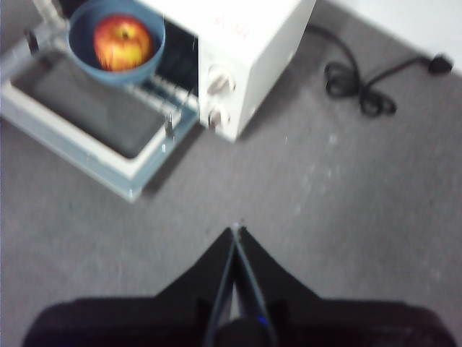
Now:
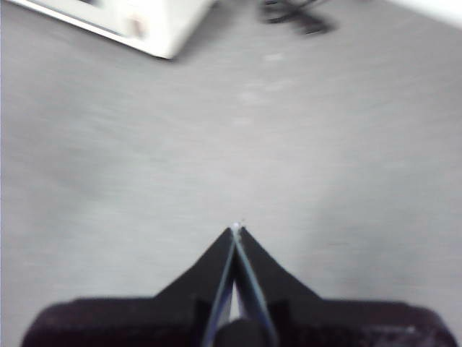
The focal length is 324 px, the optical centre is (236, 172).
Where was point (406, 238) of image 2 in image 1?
out of view
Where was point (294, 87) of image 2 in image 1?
[348, 176]
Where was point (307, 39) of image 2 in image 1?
[369, 121]
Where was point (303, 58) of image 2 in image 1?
[362, 143]
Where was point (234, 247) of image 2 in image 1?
on the gripper
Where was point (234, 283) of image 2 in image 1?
on the gripper
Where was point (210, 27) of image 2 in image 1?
[277, 99]
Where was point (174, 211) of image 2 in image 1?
hidden
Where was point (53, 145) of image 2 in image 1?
[131, 215]
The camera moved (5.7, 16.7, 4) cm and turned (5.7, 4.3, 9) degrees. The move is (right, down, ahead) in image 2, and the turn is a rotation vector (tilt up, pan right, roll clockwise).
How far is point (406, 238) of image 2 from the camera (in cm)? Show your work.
Match in image 1: out of view, so can't triangulate
Depth ≈ 41.0 cm
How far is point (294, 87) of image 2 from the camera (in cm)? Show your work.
Match in image 1: (348, 176)
Lens distortion: small
With the camera's turn undone = (348, 176) rotated by (-5.7, -4.3, -9) degrees = (324, 192)
Disparity in y = 192 − 87 = 105 px
Pixels from centre = 192 − 172 = 20 px
Depth = (focal length × move down − pixels from centre × move ahead) / disparity = (324 × 16.7 − 20 × 4) / 105 = (5410.8 − 80) / 105 = 5330.8 / 105 = 50.8 cm
